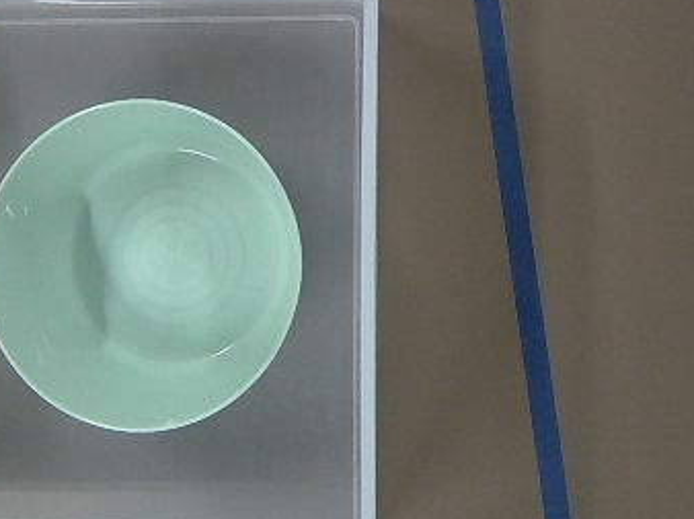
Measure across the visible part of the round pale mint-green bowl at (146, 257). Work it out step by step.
Physical size: about 12.2 cm
Opposite edges: (142, 99), (142, 431)
Apparent size = 431 - 99 = 332 px
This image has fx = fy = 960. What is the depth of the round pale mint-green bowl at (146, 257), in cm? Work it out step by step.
Distance from the camera = focal length * physical size / apparent size = 960 * 12.2 / 332 = 35.3 cm
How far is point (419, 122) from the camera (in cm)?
38.5
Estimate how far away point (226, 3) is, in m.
0.391
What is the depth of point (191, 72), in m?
0.394
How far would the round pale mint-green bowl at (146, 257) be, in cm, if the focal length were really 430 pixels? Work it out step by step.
Distance from the camera = focal length * physical size / apparent size = 430 * 12.2 / 332 = 15.8 cm
